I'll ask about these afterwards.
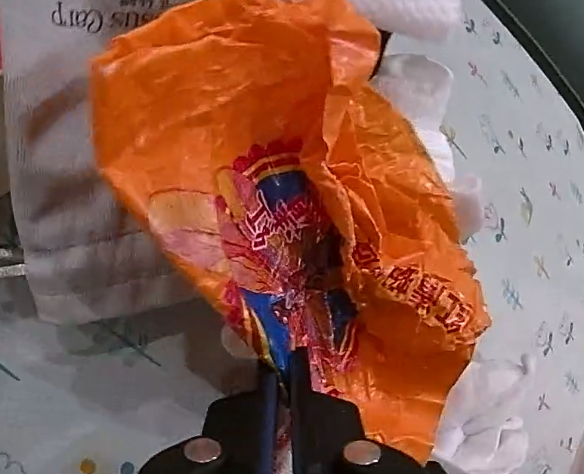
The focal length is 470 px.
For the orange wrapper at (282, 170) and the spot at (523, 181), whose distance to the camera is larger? the spot at (523, 181)
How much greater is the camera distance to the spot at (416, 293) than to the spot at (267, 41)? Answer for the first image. 2.1 centimetres
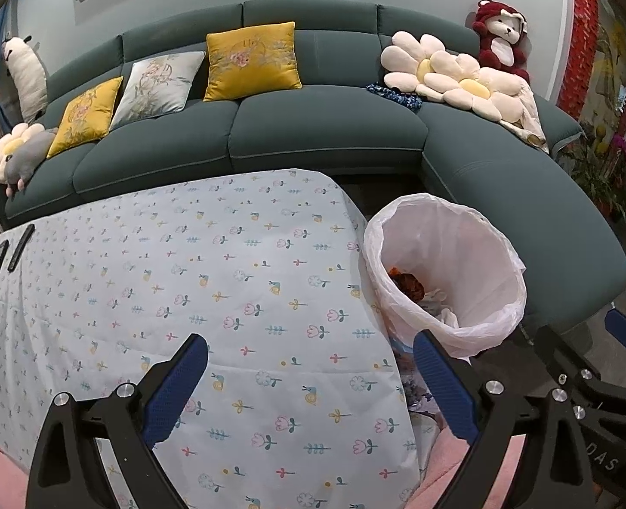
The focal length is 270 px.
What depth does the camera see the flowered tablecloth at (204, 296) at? 31.1 centimetres
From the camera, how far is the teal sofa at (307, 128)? 78.5 centimetres
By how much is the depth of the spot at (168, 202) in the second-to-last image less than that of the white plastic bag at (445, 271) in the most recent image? 37.5 centimetres
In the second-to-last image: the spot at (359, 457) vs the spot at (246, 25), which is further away the spot at (246, 25)
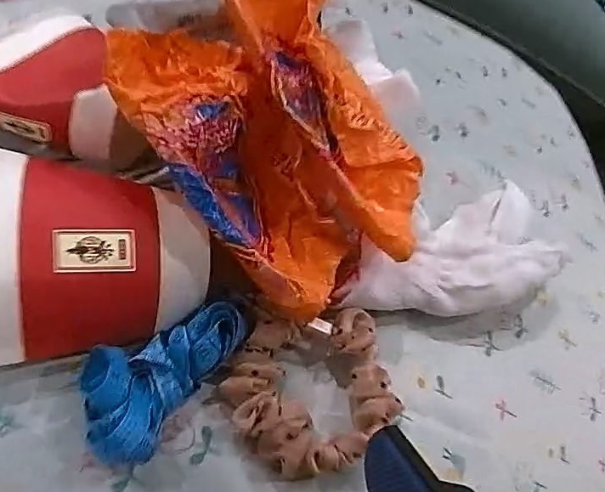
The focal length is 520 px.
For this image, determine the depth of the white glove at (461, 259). 25.4 centimetres
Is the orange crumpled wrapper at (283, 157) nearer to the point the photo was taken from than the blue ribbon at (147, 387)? no
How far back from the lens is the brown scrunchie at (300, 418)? 18.9 centimetres
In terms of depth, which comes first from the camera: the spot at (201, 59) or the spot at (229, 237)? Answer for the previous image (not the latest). the spot at (229, 237)
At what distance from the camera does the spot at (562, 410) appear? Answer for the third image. 26.4 centimetres
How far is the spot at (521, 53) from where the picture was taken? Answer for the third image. 80.5 centimetres
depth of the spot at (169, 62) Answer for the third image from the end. 9.0 centimetres
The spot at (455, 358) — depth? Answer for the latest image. 24.8 centimetres
